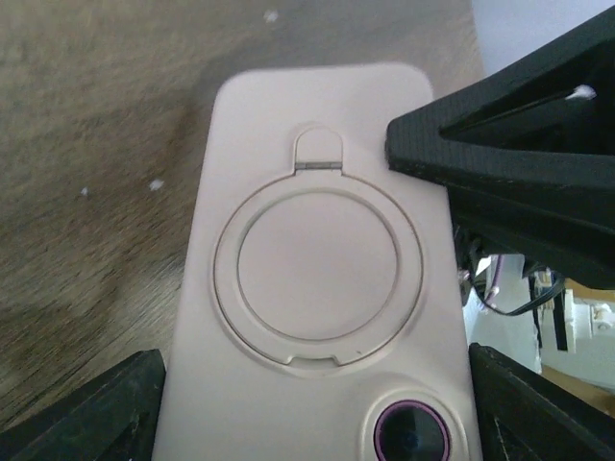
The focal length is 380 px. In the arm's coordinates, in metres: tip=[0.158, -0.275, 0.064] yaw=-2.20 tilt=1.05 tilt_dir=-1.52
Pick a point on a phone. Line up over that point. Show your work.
Phone: at (414, 436)
Spot straight below the gripper: (313, 370)
Gap right in the picture ≈ 0.002 m
Gap up in the picture ≈ -0.011 m
Picture right, in the arm's axes = (cos(yaw), sin(yaw)) = (cos(-2.20), sin(-2.20)) = (-0.589, -0.808)
Picture up, in the arm's axes = (-sin(yaw), cos(yaw)) = (0.808, -0.589)
Move = gap right × picture right + gap up × picture up = 0.002 × (-0.589, -0.808) + (-0.011) × (0.808, -0.589) = (-0.010, 0.005) m
Target = tip + move = (0.158, -0.275) + (-0.010, 0.005) = (0.148, -0.270) m
Distance to move = √((-0.010)² + 0.005²) = 0.011 m
Lined up already (within 0.02 m)? 0.011 < 0.02, so yes
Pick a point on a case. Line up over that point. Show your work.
Case: at (317, 260)
Spot straight below the gripper: (313, 370)
Gap right in the picture ≈ 0.001 m
Gap up in the picture ≈ 0.028 m
Picture right, in the arm's axes = (cos(yaw), sin(yaw)) = (cos(-2.20), sin(-2.20)) = (-0.589, -0.808)
Picture up, in the arm's axes = (-sin(yaw), cos(yaw)) = (0.808, -0.589)
Move = gap right × picture right + gap up × picture up = 0.001 × (-0.589, -0.808) + 0.028 × (0.808, -0.589) = (0.022, -0.017) m
Target = tip + move = (0.158, -0.275) + (0.022, -0.017) = (0.180, -0.292) m
Distance to move = √(0.022² + (-0.017)²) = 0.028 m
Lined up already (within 0.02 m)? 0.028 ≥ 0.02, so no
